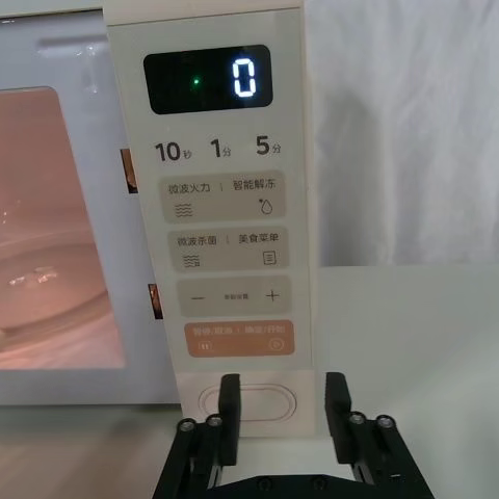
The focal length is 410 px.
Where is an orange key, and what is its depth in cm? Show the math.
Pixel: (239, 337)
Endpoints: (186, 339), (293, 337)
Span in the image = √((293 - 186)² + (339 - 337)²) = 107 px
Real span ≈ 5.8 cm
Depth = focal length · real span / span in the image = 410 · 5.8 / 107 = 22.2 cm
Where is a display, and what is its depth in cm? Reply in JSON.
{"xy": [207, 79], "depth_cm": 16.9}
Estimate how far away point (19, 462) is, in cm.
26.3
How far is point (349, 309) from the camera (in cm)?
40.5
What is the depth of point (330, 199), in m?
0.54
